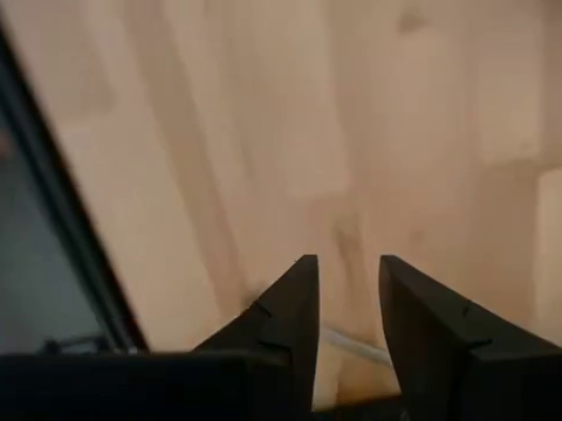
> How far off is the spot at pixel (242, 366) from whoever took this picture, in mm?
Its depth is about 34 mm.
> How far off is the spot at pixel (204, 270) from whoever took this picture, in mm?
Its depth is about 301 mm.
> How far off is the spot at pixel (162, 317) from whoever took this picture, in mm?
Its depth is about 317 mm.
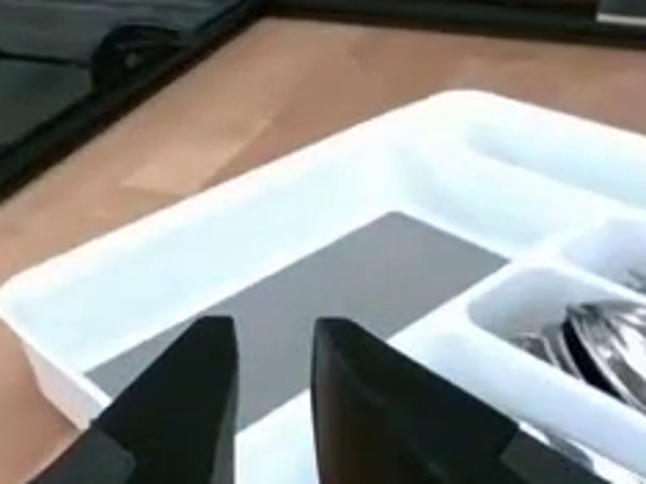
> How far off is the spot at pixel (581, 42) from whoever took this picture, in mm?
Its depth is about 749 mm.
> How far off is the spot at pixel (364, 210) from whoever took this picture, in mm?
Its depth is about 487 mm.
> How far off is the spot at pixel (147, 53) from whoever took this picture, in mm?
Its depth is about 684 mm.
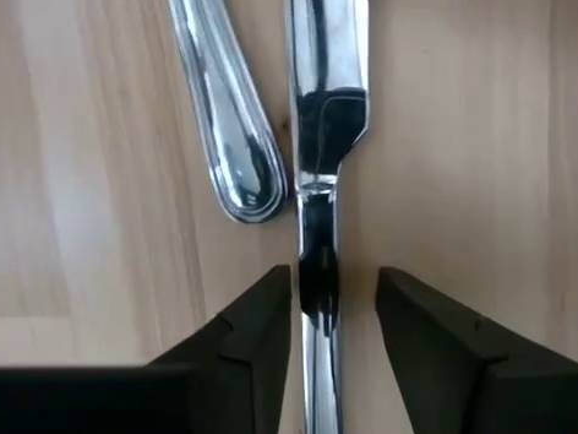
> How far off is the spot at pixel (474, 156) from whoever took this picture, in mm?
Its depth is about 84 mm.
> How far off is the spot at pixel (254, 179) from whoever took this picture, in mm?
Its depth is about 91 mm.
> How far off is the spot at pixel (254, 261) from whoever took this picture, in mm?
Its depth is about 95 mm.
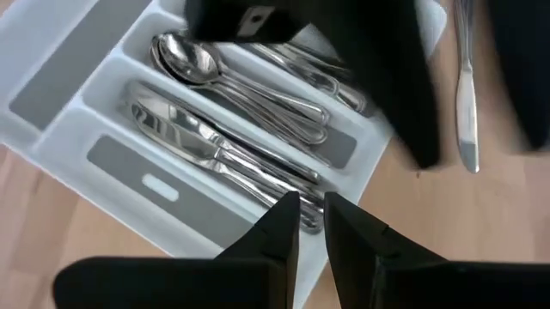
> How far off is the spot at pixel (420, 225) from whoever took this picture, in mm?
Its depth is about 252 mm.
> How far off is the spot at pixel (82, 232) from whoever took this picture, in mm?
Its depth is about 270 mm.
> How far off is the spot at pixel (143, 187) from whoever took this picture, in mm?
Its depth is about 274 mm.
